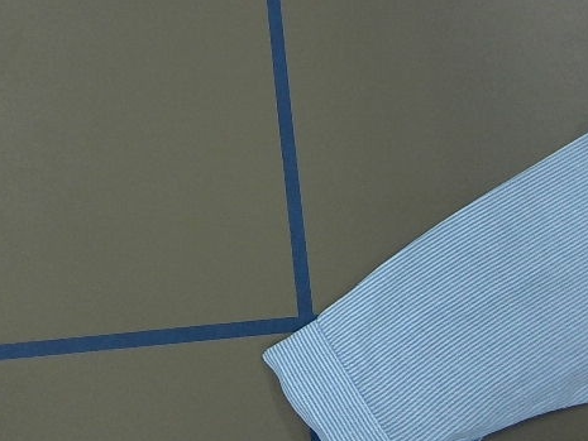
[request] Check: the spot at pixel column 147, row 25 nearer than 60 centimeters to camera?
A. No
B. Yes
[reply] B
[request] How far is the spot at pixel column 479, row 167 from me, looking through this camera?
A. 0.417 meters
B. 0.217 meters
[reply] A
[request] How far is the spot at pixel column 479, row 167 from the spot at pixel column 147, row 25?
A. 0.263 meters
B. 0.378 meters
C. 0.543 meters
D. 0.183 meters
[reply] A
